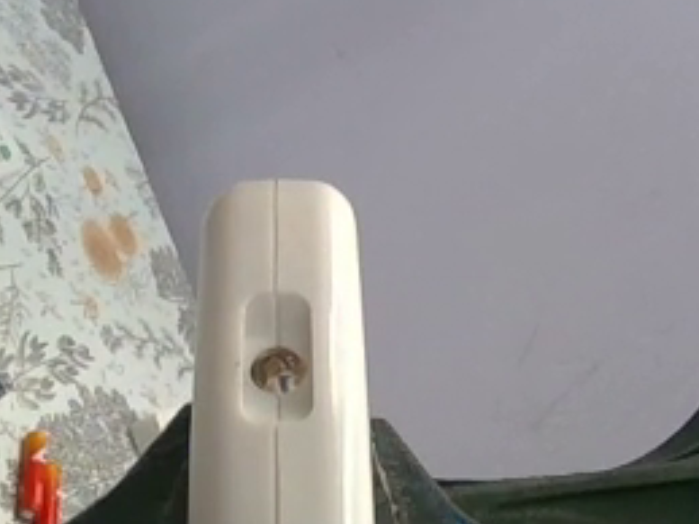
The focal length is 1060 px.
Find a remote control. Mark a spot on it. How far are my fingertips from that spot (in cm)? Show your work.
Where the fingertips would meet: at (290, 440), depth ≈ 14.9 cm
Remote control: at (279, 438), depth ≈ 9.2 cm
Forward = object depth - fingertip depth = 9.2 - 14.9 = -5.7 cm
Right of the fingertips ≈ 0.0 cm
Down from the fingertips ≈ -0.7 cm
Distance = √(forward² + right² + down²) = √((-5.7)² + 0.0² + (-0.7)²) = 5.7 cm
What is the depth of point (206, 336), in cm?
10.0
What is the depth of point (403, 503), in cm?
10.7
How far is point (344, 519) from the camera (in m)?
0.09
